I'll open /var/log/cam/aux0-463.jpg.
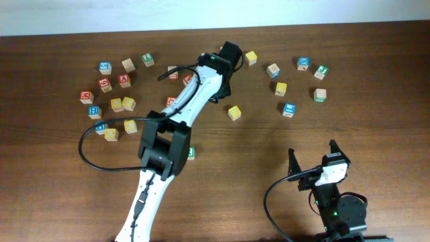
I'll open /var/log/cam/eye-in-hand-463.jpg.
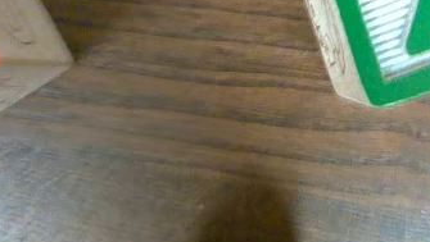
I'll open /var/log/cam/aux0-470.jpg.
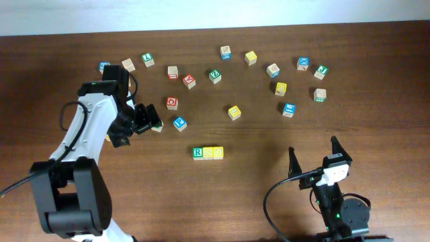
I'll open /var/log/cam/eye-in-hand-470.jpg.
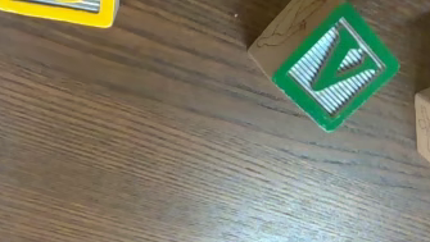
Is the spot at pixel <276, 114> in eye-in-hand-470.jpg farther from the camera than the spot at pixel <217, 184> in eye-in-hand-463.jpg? yes
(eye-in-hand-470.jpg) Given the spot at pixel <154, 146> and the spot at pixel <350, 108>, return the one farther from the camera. the spot at pixel <154, 146>
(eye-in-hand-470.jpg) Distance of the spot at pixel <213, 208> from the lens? 18 cm
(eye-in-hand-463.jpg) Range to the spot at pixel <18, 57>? 8 cm
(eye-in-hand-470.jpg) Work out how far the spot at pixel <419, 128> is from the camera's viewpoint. 17 cm
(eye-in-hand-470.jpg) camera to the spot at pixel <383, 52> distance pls 12 cm
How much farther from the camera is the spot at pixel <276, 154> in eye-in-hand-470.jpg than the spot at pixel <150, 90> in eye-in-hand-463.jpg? 6 cm
